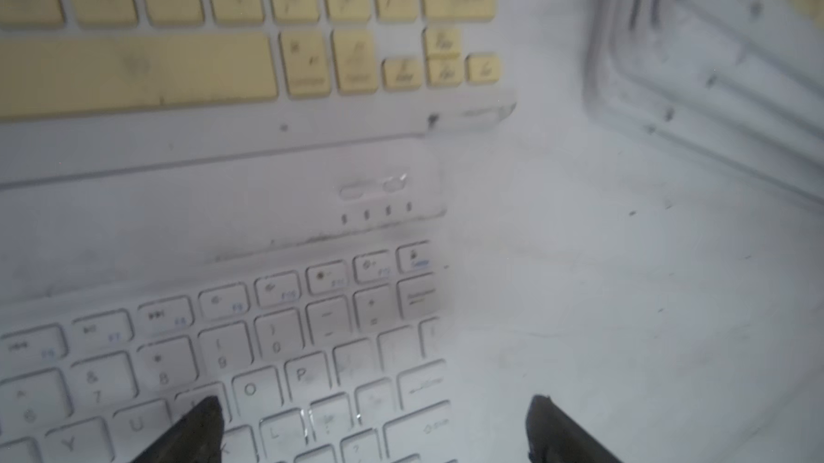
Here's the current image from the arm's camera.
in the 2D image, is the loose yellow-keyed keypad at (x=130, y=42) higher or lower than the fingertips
higher
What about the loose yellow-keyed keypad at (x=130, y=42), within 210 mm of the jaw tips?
yes
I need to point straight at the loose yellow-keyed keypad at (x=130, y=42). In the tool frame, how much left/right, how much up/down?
70 mm to the left, 95 mm up
